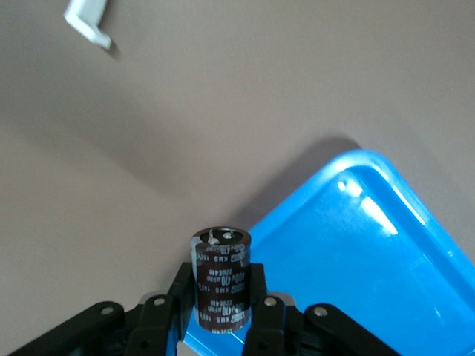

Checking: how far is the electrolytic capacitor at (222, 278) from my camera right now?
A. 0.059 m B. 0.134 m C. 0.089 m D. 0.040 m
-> B. 0.134 m
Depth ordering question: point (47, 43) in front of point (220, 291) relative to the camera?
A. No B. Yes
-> A. No
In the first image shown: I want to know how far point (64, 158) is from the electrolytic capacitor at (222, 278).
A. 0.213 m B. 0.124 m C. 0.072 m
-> A. 0.213 m
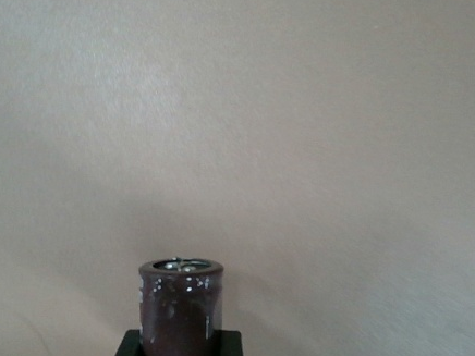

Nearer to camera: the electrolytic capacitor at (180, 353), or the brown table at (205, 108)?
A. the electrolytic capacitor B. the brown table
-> A. the electrolytic capacitor
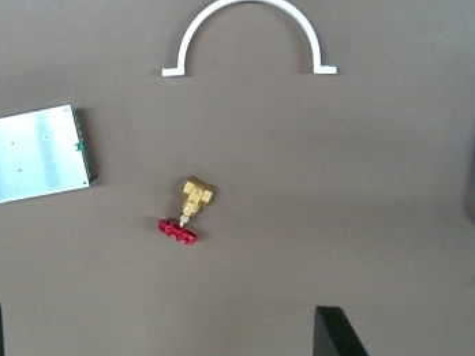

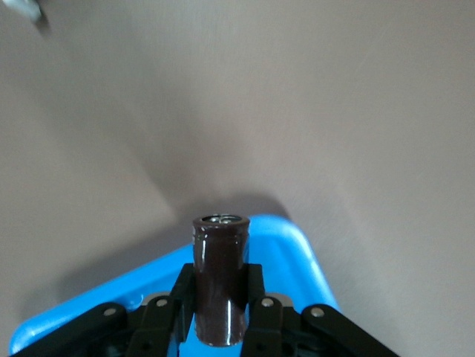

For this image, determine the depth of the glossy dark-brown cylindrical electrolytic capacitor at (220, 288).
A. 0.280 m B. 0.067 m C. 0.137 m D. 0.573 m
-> C. 0.137 m
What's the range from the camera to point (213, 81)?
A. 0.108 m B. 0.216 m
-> B. 0.216 m
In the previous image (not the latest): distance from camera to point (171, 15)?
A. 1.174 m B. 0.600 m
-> B. 0.600 m
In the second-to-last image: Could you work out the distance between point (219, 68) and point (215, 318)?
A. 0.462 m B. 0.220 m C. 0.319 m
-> C. 0.319 m
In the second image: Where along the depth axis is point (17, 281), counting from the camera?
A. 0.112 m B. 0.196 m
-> B. 0.196 m
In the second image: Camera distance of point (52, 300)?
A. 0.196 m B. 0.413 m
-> A. 0.196 m
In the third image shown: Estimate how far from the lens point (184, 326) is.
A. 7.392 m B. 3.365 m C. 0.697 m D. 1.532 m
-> C. 0.697 m
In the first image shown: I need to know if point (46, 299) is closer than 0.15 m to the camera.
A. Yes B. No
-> B. No
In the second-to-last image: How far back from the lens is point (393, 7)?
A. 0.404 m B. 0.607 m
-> B. 0.607 m
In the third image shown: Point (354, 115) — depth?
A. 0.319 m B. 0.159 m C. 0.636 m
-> C. 0.636 m
